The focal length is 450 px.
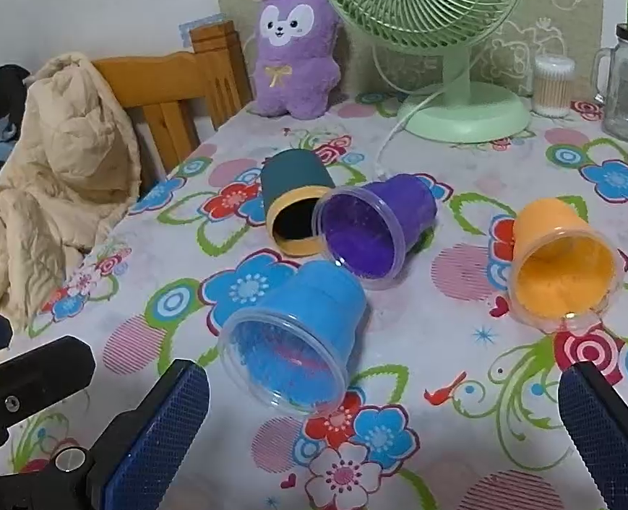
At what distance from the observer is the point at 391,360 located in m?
0.279

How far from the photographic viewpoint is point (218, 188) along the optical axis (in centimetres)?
50.5

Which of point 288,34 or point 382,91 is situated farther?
point 382,91

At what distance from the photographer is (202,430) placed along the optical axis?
26.4 cm

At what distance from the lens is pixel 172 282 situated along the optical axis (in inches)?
15.21

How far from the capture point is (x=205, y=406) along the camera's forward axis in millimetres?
116

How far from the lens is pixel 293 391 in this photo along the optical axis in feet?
0.897

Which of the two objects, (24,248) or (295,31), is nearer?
(24,248)

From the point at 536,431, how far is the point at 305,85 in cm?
52.0

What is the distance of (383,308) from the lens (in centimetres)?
31.6

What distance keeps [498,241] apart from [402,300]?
0.101 metres

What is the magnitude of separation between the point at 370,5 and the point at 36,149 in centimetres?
64.0

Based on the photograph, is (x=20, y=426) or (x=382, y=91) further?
(x=382, y=91)

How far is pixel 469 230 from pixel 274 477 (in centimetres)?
25.2

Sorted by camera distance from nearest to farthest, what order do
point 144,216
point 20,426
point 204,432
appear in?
point 204,432, point 20,426, point 144,216

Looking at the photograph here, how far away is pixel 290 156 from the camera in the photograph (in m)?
0.410

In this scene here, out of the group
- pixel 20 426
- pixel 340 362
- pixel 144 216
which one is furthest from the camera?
pixel 144 216

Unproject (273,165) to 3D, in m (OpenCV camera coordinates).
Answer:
(-0.039, -0.083, 0.411)

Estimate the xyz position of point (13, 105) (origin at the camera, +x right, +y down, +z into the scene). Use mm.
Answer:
(-696, -322, 799)

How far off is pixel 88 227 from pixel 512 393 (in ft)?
2.224

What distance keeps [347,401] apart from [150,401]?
184 millimetres

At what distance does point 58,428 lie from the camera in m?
0.278

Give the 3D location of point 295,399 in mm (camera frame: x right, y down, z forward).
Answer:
(-13, 90, 269)
